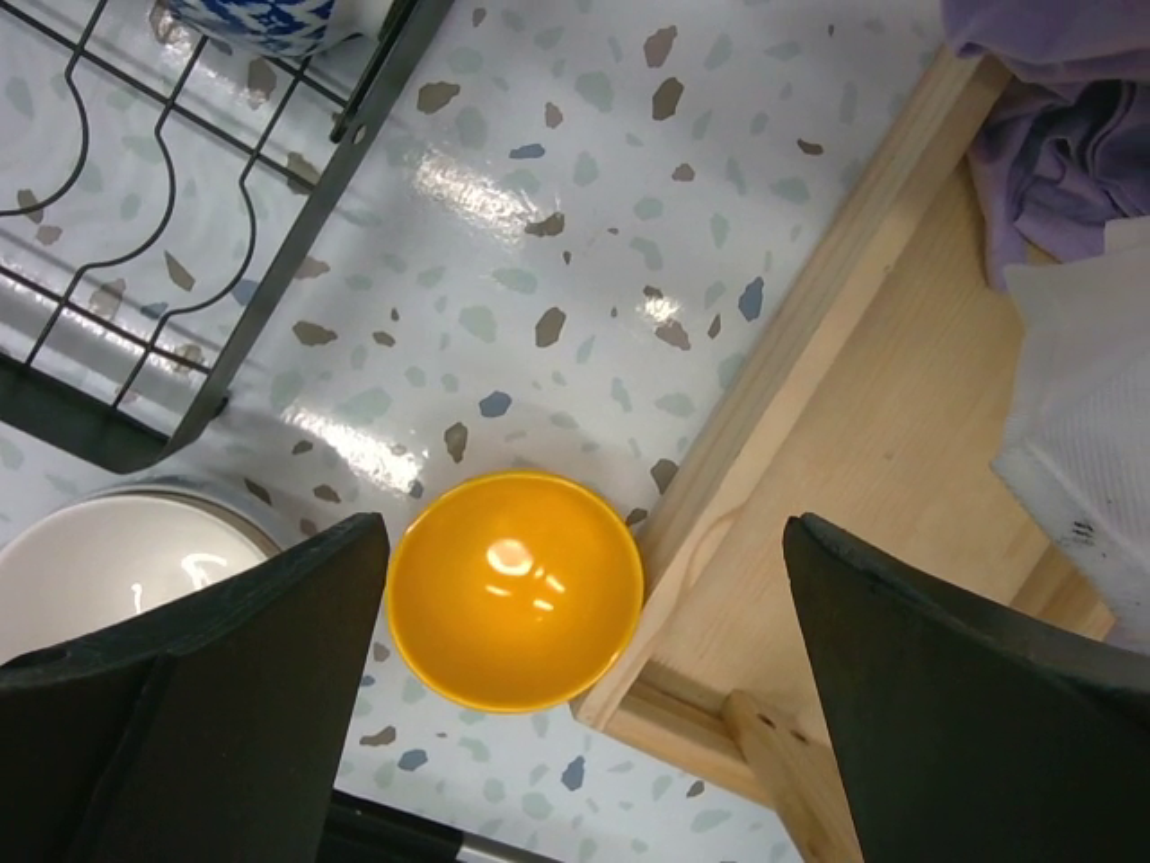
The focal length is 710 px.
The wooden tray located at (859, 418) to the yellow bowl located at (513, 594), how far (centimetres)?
20.1 cm
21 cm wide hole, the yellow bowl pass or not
Yes
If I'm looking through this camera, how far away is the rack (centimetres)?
29.3 cm
